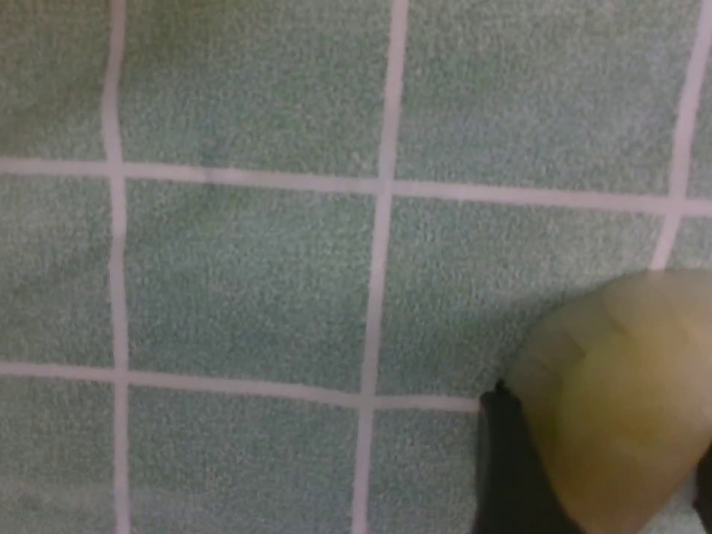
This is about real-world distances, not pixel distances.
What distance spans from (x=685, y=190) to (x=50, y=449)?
12.7 cm

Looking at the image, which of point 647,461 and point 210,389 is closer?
point 647,461

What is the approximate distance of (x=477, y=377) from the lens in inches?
4.86

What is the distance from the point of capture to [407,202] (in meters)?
0.118

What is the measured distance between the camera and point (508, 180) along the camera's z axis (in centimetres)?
11.5

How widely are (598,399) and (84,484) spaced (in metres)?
0.100

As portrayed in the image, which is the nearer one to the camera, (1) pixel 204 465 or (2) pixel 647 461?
(2) pixel 647 461

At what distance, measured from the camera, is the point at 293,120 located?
0.382ft

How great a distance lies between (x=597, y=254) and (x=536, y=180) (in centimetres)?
1.7

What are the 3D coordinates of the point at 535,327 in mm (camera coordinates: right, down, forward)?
(32, 11, 120)

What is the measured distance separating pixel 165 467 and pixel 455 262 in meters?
0.070

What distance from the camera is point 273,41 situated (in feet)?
0.374

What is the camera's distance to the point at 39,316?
0.419 feet

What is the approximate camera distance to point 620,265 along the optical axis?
11.7 cm

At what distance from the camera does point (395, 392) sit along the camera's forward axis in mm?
125

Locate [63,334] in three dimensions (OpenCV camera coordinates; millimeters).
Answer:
(-56, 13, 128)

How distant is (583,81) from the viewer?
111 mm

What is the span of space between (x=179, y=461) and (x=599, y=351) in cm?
8.1

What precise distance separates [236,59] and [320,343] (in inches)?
2.05

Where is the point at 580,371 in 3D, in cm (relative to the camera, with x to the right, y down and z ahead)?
(3.7, 1.7, 11.2)
